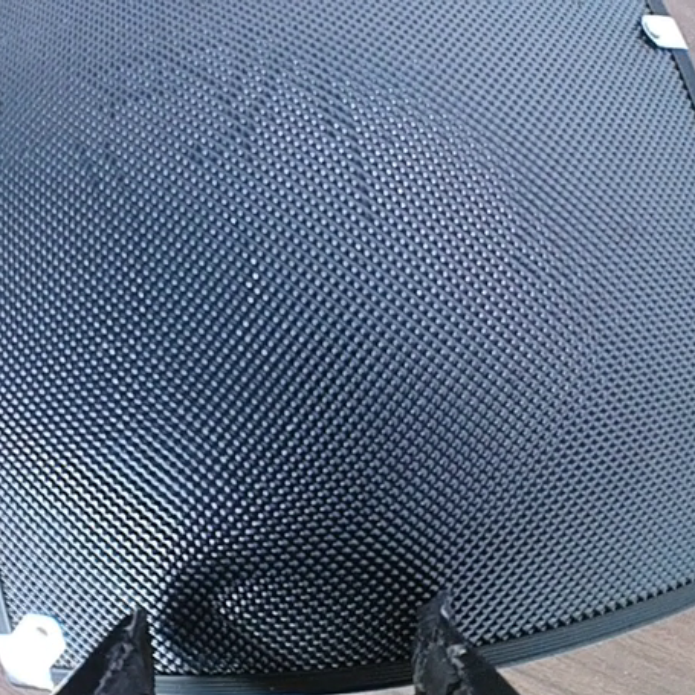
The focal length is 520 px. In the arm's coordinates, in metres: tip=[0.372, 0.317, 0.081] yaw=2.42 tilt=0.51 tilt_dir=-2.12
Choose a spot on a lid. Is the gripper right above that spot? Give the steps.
Lid: at (342, 290)
Going straight down, the gripper lands at: (283, 633)
Error right in the picture ~ 0.014 m
Error up in the picture ~ 0.068 m
Picture right, in the arm's axes = (cos(yaw), sin(yaw)) = (cos(2.42), sin(2.42)) = (-0.751, 0.661)
Picture up, in the arm's axes = (-sin(yaw), cos(yaw)) = (-0.661, -0.751)
Move = error right * picture right + error up * picture up = 0.014 * (-0.751, 0.661) + 0.068 * (-0.661, -0.751) = (-0.055, -0.042) m
Goal = tip + move = (0.372, 0.317) + (-0.055, -0.042) = (0.317, 0.275) m
Length of the move = sqrt((-0.055)**2 + (-0.042)**2) = 0.069 m
Lined up (within 0.02 m)? 0.069 >= 0.02, so no
